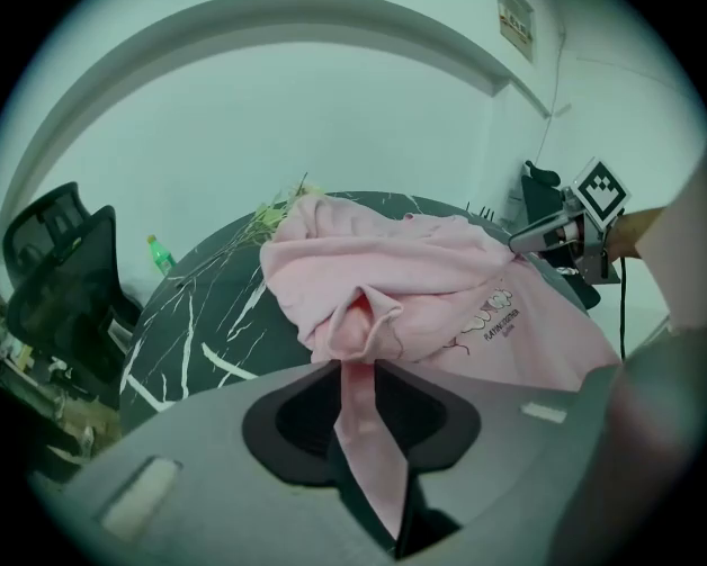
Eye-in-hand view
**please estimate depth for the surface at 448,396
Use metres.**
0.059 metres

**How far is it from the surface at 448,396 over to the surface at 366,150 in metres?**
0.869 metres

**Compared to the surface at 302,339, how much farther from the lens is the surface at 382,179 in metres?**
0.616 metres

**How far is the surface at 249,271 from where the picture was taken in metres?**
0.227 metres

